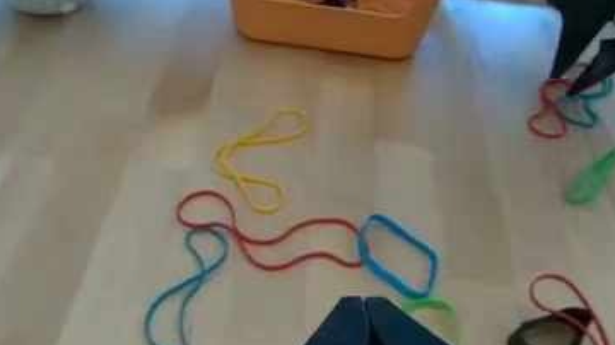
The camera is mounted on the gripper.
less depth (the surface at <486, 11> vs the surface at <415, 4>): the surface at <415, 4>
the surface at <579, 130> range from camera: 49.7 cm
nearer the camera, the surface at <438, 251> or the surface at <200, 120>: the surface at <438, 251>
